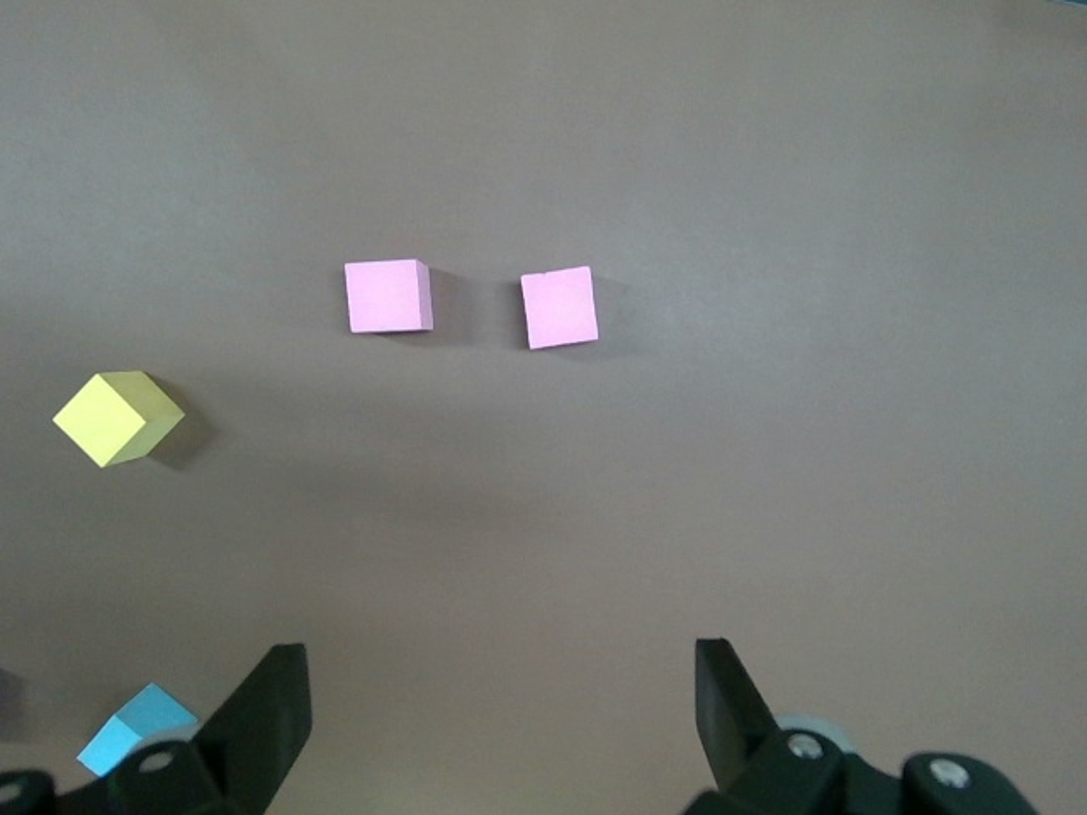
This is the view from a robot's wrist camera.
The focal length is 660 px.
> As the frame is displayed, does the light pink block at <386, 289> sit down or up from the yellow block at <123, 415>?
up
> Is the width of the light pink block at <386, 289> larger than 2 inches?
yes
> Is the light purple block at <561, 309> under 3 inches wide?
yes
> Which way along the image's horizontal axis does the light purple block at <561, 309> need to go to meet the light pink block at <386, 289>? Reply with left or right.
left
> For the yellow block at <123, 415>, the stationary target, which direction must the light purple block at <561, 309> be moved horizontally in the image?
left
